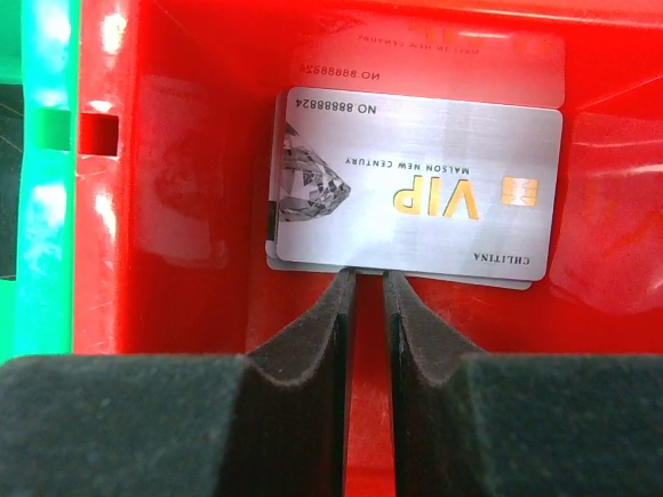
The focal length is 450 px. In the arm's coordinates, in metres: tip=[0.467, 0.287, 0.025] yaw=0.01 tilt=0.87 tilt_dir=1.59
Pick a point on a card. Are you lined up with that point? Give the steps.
Card: pixel (407, 184)
Spot straight below the gripper: (370, 278)
Offset right in the picture ≈ 0.012 m
Offset up in the picture ≈ 0.031 m
Picture right, in the arm's axes = (cos(yaw), sin(yaw)) = (cos(0.01), sin(0.01)) = (1.000, 0.010)
Picture up, in the arm's axes = (-sin(yaw), cos(yaw)) = (-0.010, 1.000)
Move = offset right · picture right + offset up · picture up = 0.012 · (1.000, 0.010) + 0.031 · (-0.010, 1.000) = (0.012, 0.031) m
New position = tip + move = (0.467, 0.287) + (0.012, 0.031) = (0.479, 0.318) m
Length of the move = √(0.012² + 0.031²) = 0.033 m
Lined up (within 0.02 m)? 0.033 ≥ 0.02, so no
